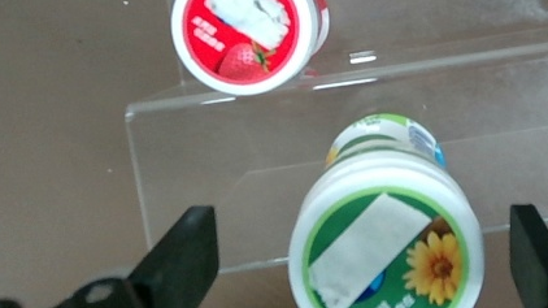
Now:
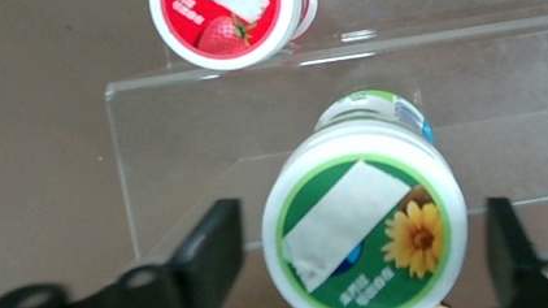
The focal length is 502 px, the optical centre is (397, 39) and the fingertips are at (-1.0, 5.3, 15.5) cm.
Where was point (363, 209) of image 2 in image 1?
[385, 239]
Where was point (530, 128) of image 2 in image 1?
[538, 150]
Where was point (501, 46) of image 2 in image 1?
[510, 70]
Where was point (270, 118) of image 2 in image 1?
[285, 139]
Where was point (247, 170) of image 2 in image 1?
[261, 189]
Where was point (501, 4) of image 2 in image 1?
[508, 25]
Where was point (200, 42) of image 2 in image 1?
[221, 68]
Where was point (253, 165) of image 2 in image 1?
[268, 184]
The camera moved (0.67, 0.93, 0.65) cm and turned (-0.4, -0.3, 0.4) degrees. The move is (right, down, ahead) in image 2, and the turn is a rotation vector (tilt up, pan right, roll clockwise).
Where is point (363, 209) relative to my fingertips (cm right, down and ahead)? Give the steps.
Same point in image 1: (385, 239)
Lens distortion: small
Without the rotation = (385, 239) rotated by (0.4, 0.3, -0.4) degrees = (389, 235)
Disparity in x = 389 − 363 = 26 px
Pixels from centre = 389 − 397 = -8 px
Depth = (focal length × move right − pixels from centre × move ahead) ÷ disparity = (502 × 0.67 − (-8) × 0.65) ÷ 26 = (336.34 − (-5.2)) ÷ 26 = 341.54 ÷ 26 = 13.1 cm
Right of the camera = (x − centre x) × depth ÷ focal length = (363 − 397) × 13.1 ÷ 502 = -0.9 cm
Down from the camera = (y − centre y) × depth ÷ focal length = (209 − 39) × 13.1 ÷ 502 = 4.4 cm
Offset = (right, down, depth) − fingertips = (-0.9, 4.4, 13.1) − (-1.0, 5.3, 15.5) = (0.1, -0.9, -2.4) cm
If I closed now, would that point be between the fingertips? maybe
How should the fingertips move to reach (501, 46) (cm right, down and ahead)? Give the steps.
Same point in image 1: (510, 70)
Lens distortion: small
Without the rotation = (510, 70) rotated by (0.4, 0.3, -0.4) degrees = (513, 66)
Disparity in y = 66 − 46 = 20 px
Pixels from centre = 66 − 39 = 27 px
Depth = (focal length × move down − pixels from centre × move ahead) ÷ disparity = (502 × 0.93 − 27 × 0.65) ÷ 20 = (466.86 − 17.55) ÷ 20 = 449.31 ÷ 20 = 22.5 cm
Right of the camera = (x − centre x) × depth ÷ focal length = (501 − 397) × 22.5 ÷ 502 = 4.7 cm
Down from the camera = (y − centre y) × depth ÷ focal length = (46 − 39) × 22.5 ÷ 502 = 0.3 cm
Offset = (right, down, depth) − fingertips = (4.7, 0.3, 22.5) − (-1.0, 5.3, 15.5) = (5.7, -5.0, 7.0) cm
If I closed now, would that point be between the fingertips? no
